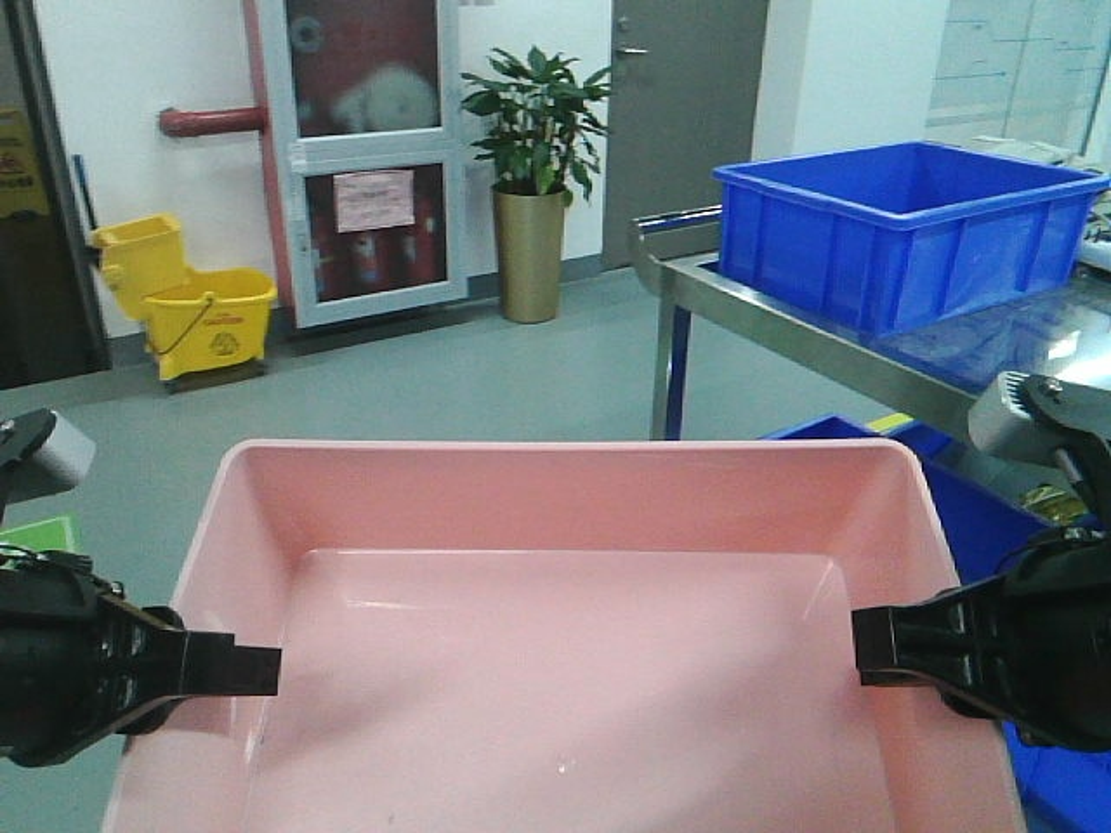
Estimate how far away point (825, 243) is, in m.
1.223
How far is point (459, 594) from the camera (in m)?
0.461
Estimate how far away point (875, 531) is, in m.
0.428
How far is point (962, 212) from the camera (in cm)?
114.9
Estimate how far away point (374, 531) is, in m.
0.460
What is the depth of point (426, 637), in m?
0.448
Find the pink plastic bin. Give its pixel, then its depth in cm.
(469, 636), 44.9 cm
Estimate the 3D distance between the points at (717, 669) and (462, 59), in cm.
303.4
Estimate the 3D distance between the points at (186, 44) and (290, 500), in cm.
295.5
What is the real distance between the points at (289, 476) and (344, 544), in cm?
6.6
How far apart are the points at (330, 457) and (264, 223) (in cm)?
310.3
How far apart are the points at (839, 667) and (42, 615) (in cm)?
35.4
